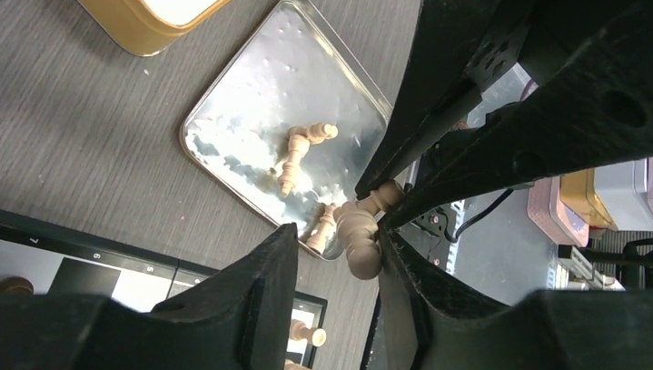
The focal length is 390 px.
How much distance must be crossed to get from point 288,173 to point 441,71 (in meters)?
0.229

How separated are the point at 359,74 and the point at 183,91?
19.0 centimetres

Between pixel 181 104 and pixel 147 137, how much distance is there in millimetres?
35

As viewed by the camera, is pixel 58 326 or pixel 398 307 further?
pixel 398 307

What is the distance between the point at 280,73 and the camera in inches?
13.57

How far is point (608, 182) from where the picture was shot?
23.51 inches

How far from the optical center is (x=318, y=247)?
34.4 cm

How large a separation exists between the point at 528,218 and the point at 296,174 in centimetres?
53.8

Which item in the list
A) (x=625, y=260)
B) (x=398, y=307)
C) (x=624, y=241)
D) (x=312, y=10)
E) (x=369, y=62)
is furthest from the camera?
(x=624, y=241)

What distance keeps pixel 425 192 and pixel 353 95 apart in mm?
294

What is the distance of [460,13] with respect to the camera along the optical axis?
0.270 ft

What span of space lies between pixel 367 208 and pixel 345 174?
241mm

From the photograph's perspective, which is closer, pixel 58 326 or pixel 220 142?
pixel 58 326

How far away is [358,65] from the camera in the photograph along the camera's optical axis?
401 millimetres

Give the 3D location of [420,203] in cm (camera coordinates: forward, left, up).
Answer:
(13.2, -3.2, -0.6)

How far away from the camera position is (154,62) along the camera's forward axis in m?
0.277

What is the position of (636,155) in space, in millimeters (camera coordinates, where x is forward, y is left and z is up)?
(65, -54, 5)

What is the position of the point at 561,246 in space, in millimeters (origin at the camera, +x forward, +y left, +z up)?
(781, -483, -127)

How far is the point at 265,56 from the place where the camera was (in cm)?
33.5

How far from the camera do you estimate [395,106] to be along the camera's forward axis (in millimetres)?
121

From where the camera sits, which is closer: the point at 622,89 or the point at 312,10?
the point at 622,89

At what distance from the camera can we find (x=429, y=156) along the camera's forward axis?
47.3 cm

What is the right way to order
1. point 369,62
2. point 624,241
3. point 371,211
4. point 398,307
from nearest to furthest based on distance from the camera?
point 398,307 < point 371,211 < point 369,62 < point 624,241
